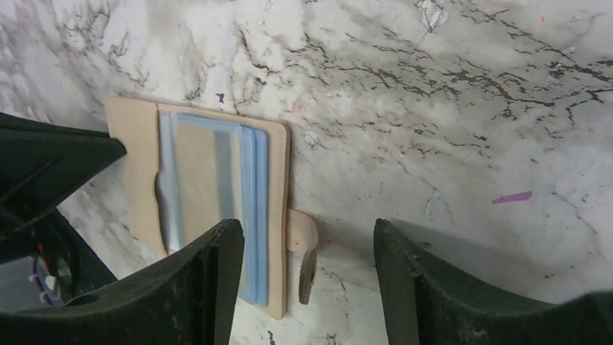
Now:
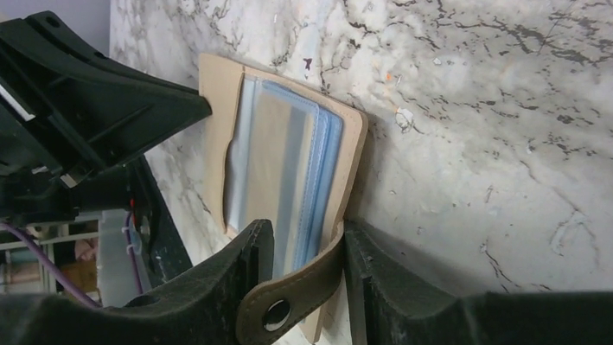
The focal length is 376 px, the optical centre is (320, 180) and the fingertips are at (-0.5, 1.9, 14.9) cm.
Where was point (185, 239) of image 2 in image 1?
[116, 271]
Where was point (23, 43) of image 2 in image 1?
out of view
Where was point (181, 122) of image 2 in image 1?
[96, 165]
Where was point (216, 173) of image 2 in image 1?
[145, 203]
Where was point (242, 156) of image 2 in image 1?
[171, 184]
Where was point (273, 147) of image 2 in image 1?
[203, 168]
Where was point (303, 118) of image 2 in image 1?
[227, 138]
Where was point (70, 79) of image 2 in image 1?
out of view
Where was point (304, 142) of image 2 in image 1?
[233, 157]
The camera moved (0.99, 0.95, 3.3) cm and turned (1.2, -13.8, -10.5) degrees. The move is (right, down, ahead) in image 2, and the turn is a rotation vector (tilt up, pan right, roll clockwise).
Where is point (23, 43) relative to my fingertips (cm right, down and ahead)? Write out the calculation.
Same point in image 1: out of view, so can't triangulate
Depth by eye: about 20.9 cm
Right of the camera: about -16.7 cm
Down from the camera: about -7.7 cm
From the fingertips = (right, down, depth) - fingertips = (-16.7, -7.7, 20.9) - (-0.5, 1.9, 14.9) = (-16.2, -9.6, 6.0) cm
Between the fingers? no
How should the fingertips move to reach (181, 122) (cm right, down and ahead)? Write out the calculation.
Same point in image 1: (96, 165)
Lens distortion: small
With the camera's turn undone = (96, 165) rotated by (-1.2, 13.8, 10.5) degrees = (210, 145)
Parallax in x = 210 - 181 = 29 px
Pixels from centre = 210 - 320 = -110 px
Depth = (focal length * move right - pixels from centre * move ahead) / parallax = (376 * 0.99 - (-110) * 3.3) / 29 = (372.24 - (-363)) / 29 = 735.24 / 29 = 25.4 cm
Right of the camera = (x - centre x) * depth / focal length = (181 - 320) * 25.4 / 376 = -9.4 cm
Down from the camera = (y - centre y) * depth / focal length = (122 - 180) * 25.4 / 376 = -3.9 cm
From the fingertips = (right, down, depth) - fingertips = (-9.4, -3.9, 25.4) - (-0.5, 1.9, 14.9) = (-8.9, -5.8, 10.5) cm
Between the fingers? no
